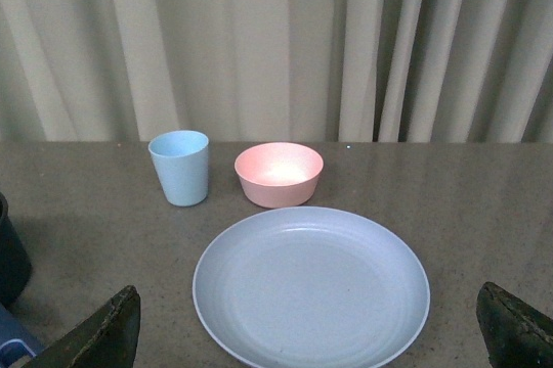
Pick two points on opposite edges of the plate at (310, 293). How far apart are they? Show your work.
Physical span ≈ 21.8 cm
Opposite edges: (193, 293), (429, 293)
Span in the image = 429 − 193 = 236 px
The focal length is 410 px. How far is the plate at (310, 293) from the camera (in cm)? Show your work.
Depth = focal length × physical span ÷ span in the image = 410 × 21.8 ÷ 236 = 37.9 cm
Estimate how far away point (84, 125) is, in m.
0.716
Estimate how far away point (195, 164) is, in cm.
51.0
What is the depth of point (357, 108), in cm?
66.8
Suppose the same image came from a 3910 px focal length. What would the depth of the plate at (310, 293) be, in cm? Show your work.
Depth = focal length × physical span ÷ span in the image = 3910 × 21.8 ÷ 236 = 361.2 cm
